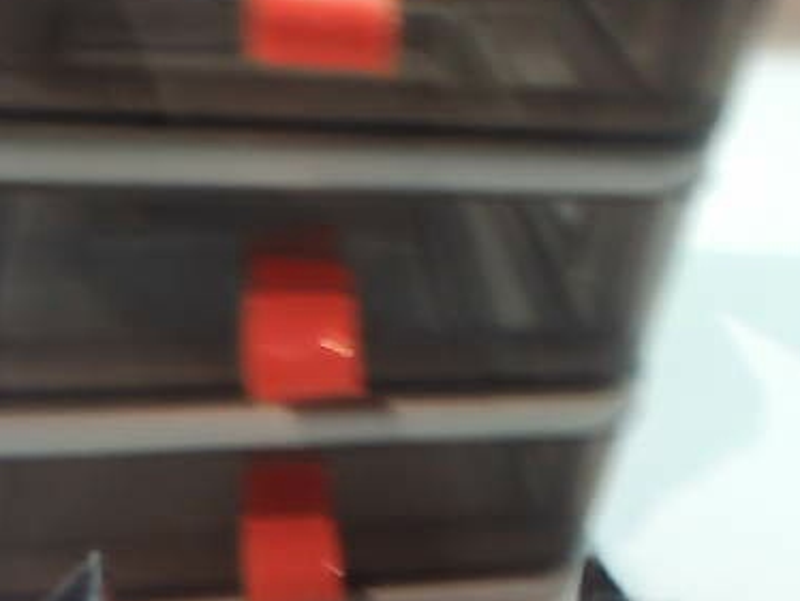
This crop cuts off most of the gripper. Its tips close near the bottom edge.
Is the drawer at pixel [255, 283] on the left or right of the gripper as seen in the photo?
left
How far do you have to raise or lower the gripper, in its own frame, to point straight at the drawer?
up: 2 mm
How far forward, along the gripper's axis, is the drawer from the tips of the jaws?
~52 mm
